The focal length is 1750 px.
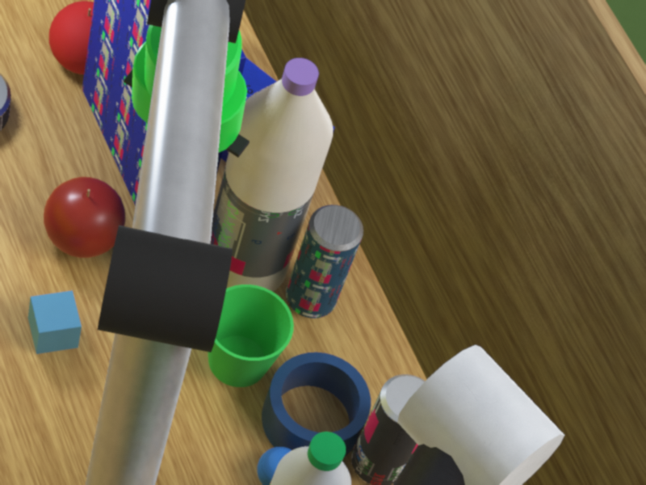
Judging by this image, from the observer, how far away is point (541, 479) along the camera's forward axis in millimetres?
2227

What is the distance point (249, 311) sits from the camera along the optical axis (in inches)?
67.34

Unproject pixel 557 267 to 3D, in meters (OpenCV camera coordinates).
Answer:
(0.276, 0.029, 2.061)

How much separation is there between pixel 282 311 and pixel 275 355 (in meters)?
0.054

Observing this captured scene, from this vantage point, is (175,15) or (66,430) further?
(66,430)

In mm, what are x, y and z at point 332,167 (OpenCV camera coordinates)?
(14, -111, 2609)

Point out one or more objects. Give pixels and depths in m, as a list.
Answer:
- can (385,435): 1.597 m

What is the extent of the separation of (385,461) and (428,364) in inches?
32.83

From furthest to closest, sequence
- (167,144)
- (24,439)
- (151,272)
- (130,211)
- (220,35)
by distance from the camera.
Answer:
(130,211), (24,439), (220,35), (167,144), (151,272)

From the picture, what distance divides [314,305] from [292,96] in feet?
0.912

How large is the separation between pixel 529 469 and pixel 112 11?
2.234ft

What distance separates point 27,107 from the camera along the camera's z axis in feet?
6.051

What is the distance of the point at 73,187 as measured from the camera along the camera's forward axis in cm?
171.3

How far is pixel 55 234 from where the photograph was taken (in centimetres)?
171.1

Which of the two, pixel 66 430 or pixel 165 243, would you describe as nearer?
pixel 165 243

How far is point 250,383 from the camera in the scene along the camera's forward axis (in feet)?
5.595

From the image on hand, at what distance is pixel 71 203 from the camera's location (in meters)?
1.702

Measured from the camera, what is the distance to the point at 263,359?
1644mm
